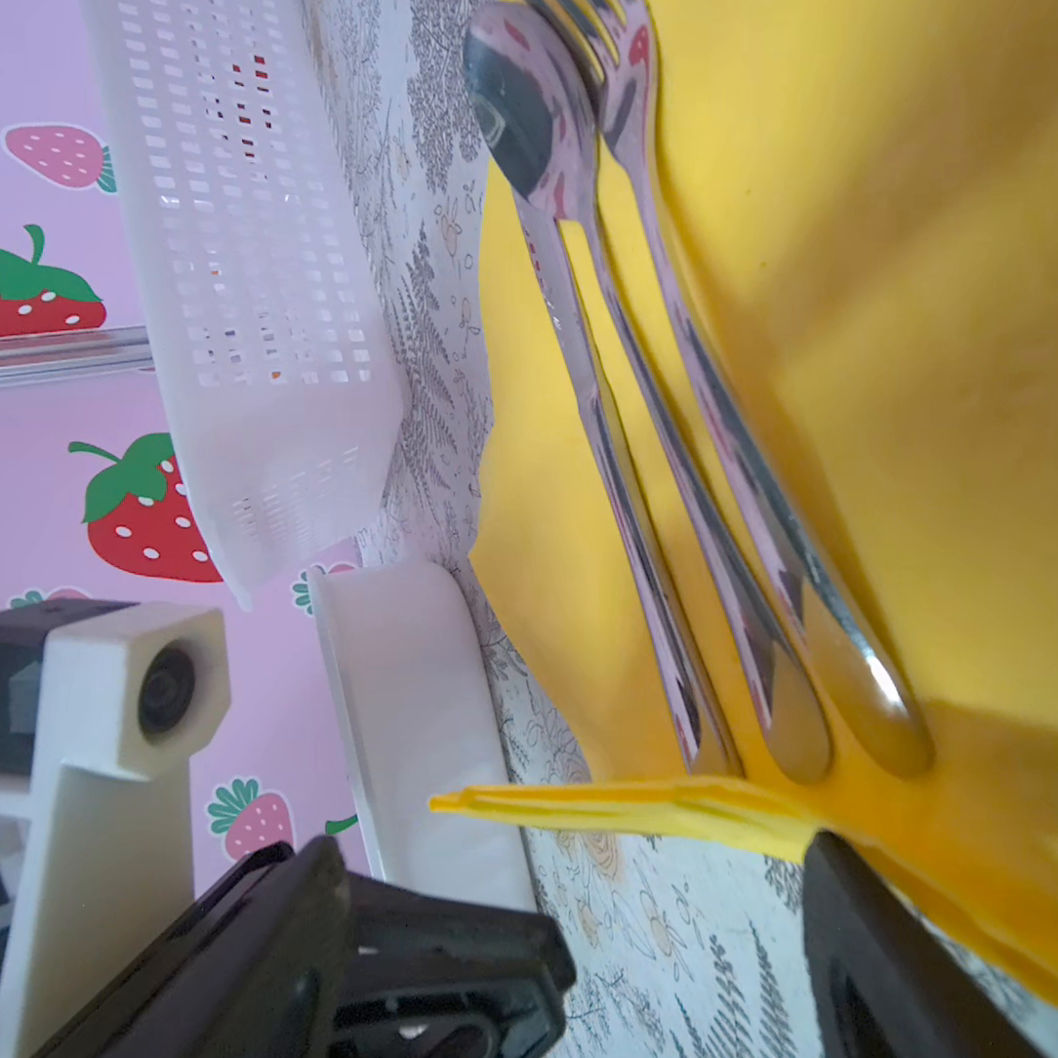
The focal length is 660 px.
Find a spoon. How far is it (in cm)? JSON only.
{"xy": [528, 124], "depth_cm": 14.0}
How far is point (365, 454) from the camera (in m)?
0.348
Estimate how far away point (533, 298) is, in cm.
17.9
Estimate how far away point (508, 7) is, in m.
0.138
